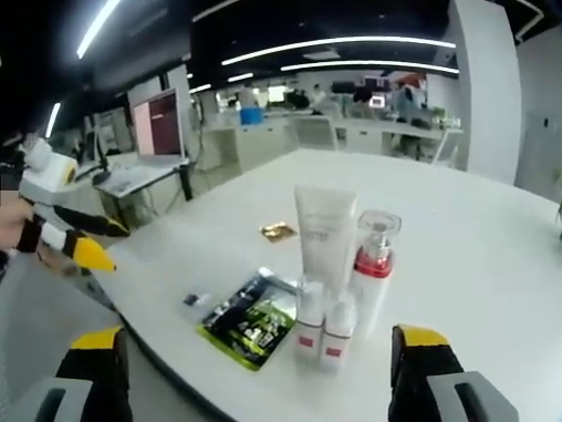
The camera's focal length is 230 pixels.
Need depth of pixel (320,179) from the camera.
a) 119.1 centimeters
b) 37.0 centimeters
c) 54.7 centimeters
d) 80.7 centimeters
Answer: d
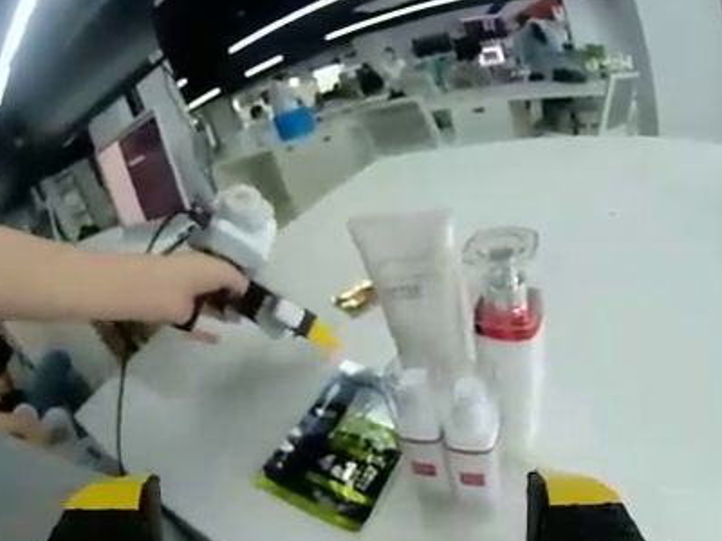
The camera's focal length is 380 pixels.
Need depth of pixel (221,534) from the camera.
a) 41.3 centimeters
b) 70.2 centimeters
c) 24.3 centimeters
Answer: c
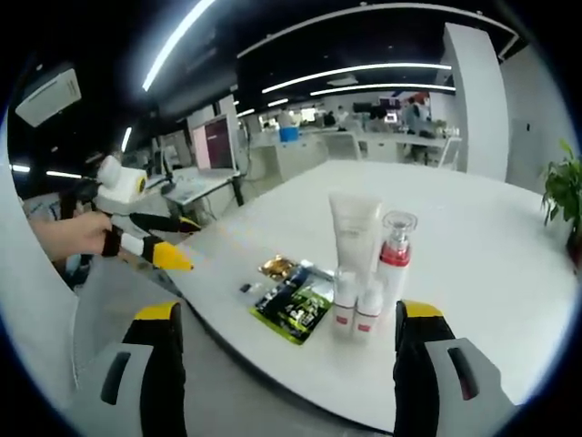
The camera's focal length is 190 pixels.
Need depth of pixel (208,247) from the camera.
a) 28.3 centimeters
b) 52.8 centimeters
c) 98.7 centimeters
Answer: b
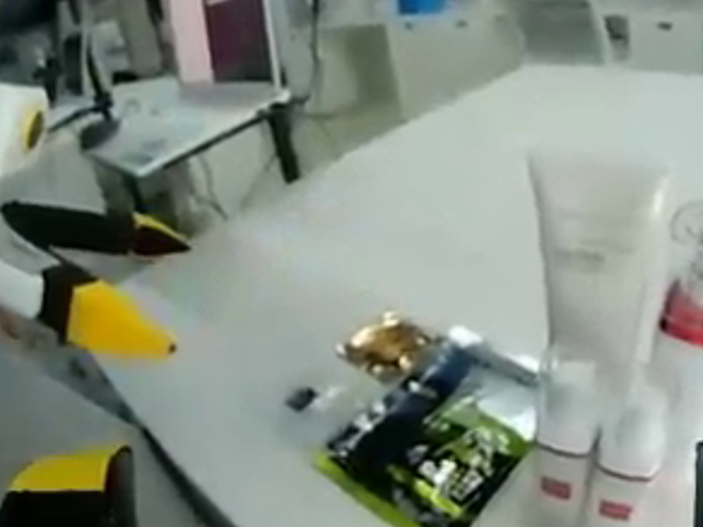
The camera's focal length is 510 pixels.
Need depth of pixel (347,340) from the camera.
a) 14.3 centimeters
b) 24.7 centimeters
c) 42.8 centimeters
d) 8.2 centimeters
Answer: c
